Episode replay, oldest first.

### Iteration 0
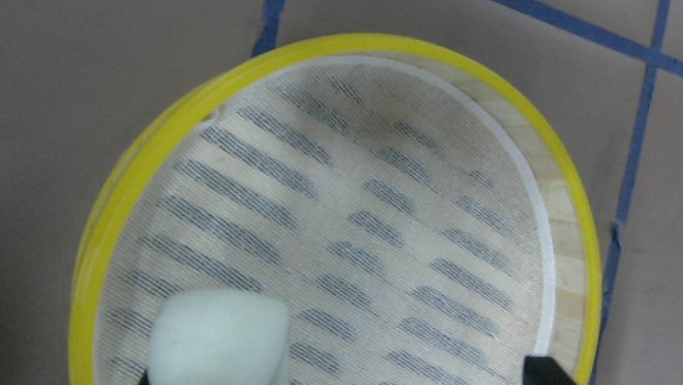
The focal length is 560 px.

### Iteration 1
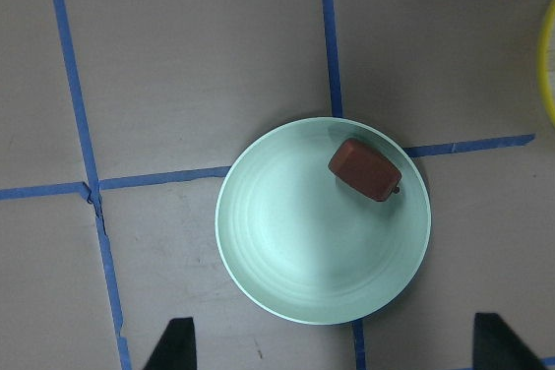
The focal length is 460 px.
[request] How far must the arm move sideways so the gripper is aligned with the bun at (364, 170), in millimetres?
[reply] right 45mm
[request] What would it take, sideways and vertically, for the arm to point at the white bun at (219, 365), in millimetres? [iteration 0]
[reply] left 33mm and up 12mm
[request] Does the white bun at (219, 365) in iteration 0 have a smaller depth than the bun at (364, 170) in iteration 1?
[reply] yes
